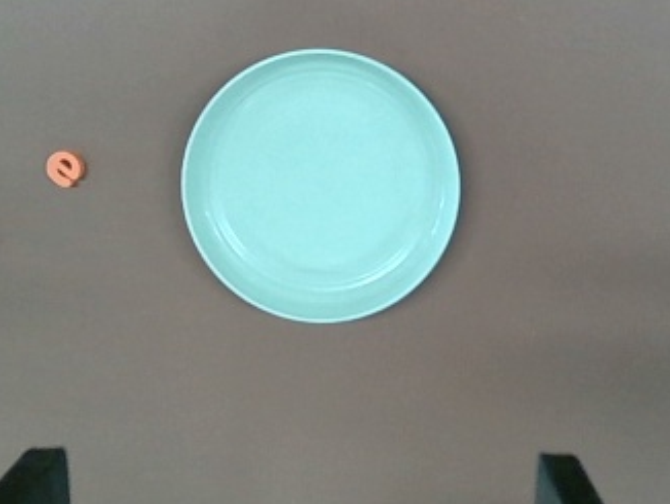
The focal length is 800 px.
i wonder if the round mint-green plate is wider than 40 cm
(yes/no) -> No
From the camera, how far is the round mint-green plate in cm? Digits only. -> 58.3
